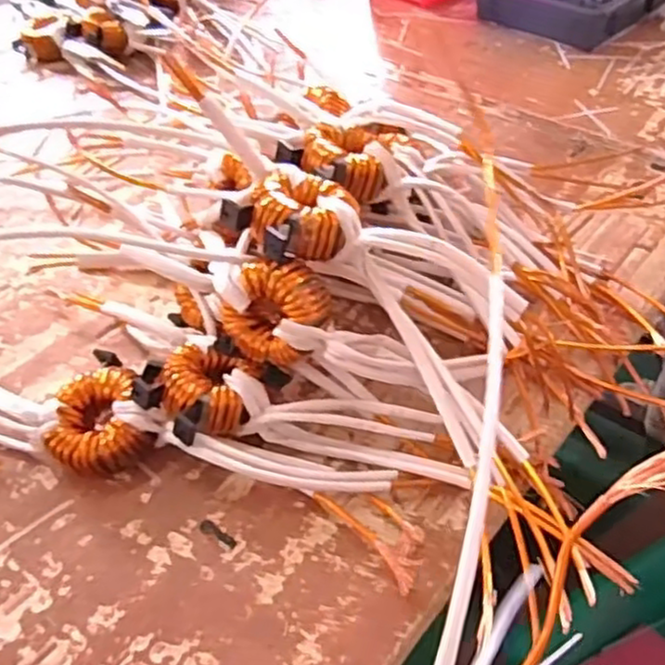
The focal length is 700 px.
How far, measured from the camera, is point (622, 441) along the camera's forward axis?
1276 mm

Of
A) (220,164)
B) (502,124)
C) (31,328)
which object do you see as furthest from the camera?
(502,124)

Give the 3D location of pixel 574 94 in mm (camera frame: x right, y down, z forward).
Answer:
(324, -318, 895)

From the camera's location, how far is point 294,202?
50.2 centimetres

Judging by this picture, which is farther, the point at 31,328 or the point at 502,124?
the point at 502,124

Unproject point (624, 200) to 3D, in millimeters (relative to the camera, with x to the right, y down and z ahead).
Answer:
(314, -142, 710)

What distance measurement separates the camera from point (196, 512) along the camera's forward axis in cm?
51.0

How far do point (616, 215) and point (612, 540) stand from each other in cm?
67.8

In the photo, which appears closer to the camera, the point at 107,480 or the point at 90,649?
the point at 90,649

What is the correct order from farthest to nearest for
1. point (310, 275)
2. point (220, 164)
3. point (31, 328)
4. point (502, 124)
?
point (502, 124), point (31, 328), point (220, 164), point (310, 275)

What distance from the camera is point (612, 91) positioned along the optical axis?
0.892 meters

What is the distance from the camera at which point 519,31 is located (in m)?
1.037

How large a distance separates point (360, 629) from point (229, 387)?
0.193m

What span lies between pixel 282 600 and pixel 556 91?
0.748 metres

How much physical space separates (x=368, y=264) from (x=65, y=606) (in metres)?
0.301

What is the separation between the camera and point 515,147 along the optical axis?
0.801 meters

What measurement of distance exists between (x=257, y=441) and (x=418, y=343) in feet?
0.481

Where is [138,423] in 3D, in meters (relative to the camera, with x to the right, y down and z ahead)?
(-0.136, 0.067, 0.532)

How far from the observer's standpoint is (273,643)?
1.425 feet

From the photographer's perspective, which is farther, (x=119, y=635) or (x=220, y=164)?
(x=220, y=164)

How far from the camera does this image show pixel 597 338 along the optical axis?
55.1 centimetres

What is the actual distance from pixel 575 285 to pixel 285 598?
351mm

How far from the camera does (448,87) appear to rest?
935 millimetres
